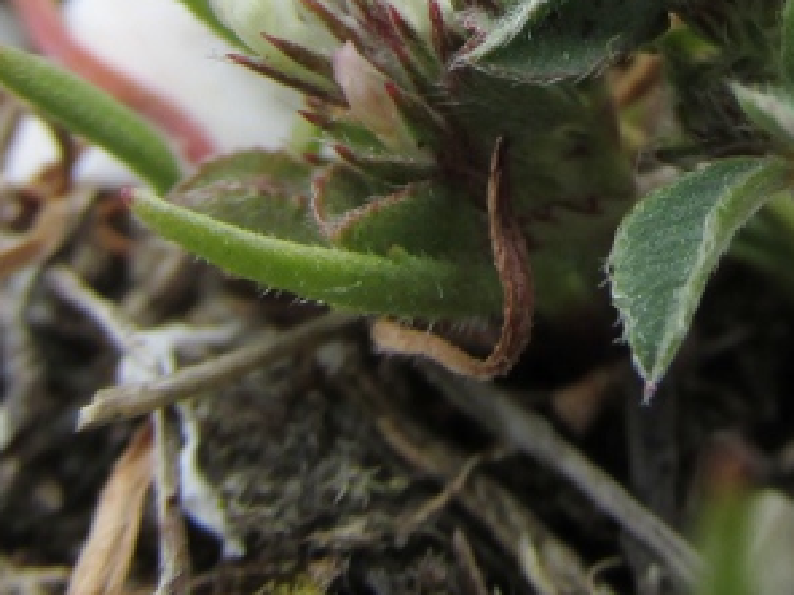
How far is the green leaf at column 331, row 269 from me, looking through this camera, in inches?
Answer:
I'd say 2.5 in.
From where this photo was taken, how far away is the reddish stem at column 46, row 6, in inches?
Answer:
Roughly 3.3 in from the viewpoint.
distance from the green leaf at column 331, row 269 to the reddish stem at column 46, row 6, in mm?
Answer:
Estimated: 26 mm.
